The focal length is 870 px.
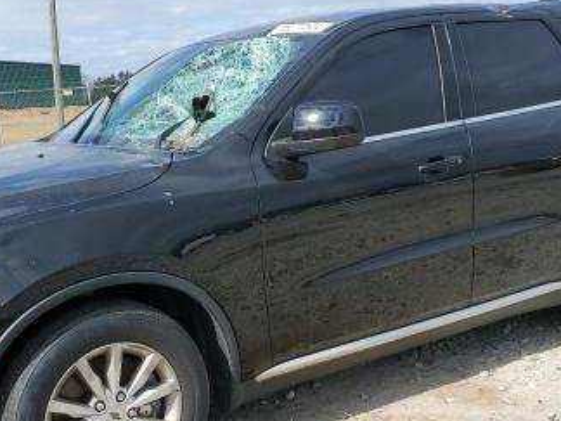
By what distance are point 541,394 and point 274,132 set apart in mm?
1906

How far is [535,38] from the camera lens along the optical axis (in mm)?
4687

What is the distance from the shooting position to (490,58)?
443 cm

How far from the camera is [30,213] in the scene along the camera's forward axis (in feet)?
9.89

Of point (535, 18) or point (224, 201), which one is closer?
point (224, 201)

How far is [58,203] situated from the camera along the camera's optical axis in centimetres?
309

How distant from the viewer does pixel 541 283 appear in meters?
4.62

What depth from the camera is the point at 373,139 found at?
3.87m

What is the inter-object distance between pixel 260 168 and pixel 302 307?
23.7 inches

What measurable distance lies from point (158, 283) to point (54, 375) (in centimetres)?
51

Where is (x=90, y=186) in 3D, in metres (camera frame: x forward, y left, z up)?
(3.21, 0.70, 0.09)

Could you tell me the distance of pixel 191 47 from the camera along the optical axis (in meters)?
4.64

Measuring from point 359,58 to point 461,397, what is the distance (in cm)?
171

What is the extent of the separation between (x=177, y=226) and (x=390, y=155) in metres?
1.11

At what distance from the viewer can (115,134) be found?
162 inches

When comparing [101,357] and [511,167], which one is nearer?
[101,357]

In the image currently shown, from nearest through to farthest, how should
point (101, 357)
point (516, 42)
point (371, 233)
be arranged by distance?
1. point (101, 357)
2. point (371, 233)
3. point (516, 42)

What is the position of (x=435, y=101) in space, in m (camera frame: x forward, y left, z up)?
(4.14, -0.72, 0.51)

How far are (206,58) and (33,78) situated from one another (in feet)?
191

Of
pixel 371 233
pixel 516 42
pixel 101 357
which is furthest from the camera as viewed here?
pixel 516 42

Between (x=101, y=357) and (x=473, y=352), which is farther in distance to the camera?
(x=473, y=352)

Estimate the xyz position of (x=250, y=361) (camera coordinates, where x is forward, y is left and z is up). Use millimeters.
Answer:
(3509, 123, -611)

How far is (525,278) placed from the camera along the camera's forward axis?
14.8 ft
